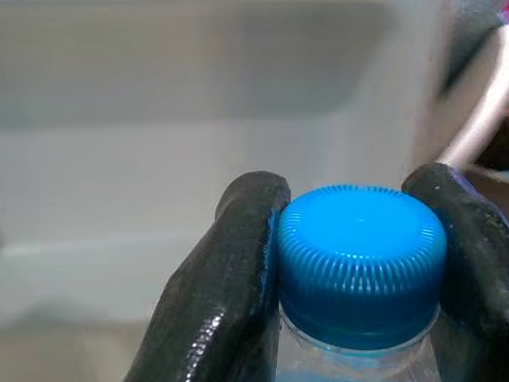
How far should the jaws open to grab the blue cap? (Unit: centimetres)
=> 2.7 cm.
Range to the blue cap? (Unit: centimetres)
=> 6.6 cm.
